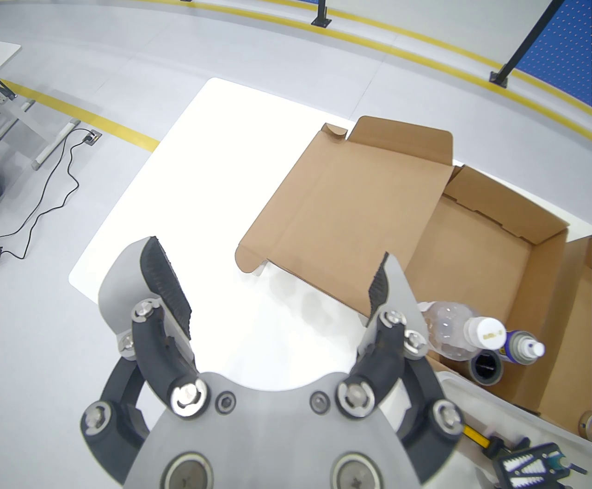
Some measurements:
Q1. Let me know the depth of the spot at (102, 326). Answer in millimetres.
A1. About 1161 mm.

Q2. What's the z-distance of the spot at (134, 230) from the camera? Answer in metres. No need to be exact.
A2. I'd estimate 0.46 m.

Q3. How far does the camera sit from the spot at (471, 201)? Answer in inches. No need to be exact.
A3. I'd say 16 in.

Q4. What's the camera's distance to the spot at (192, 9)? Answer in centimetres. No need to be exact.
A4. The depth is 198 cm.

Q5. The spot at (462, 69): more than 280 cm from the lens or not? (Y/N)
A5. N

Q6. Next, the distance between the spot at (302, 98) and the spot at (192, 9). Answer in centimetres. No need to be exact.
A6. It comes to 169 cm.

